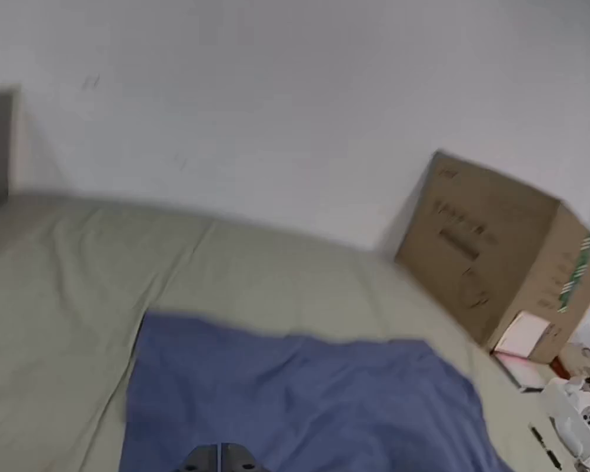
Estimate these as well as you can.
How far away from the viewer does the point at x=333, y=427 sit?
40.5 cm

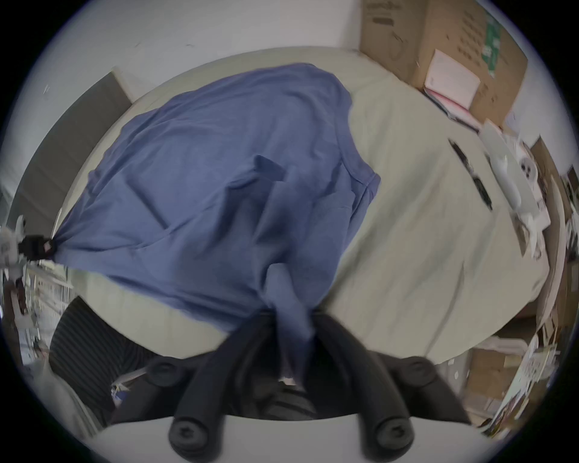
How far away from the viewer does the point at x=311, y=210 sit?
15.5 cm

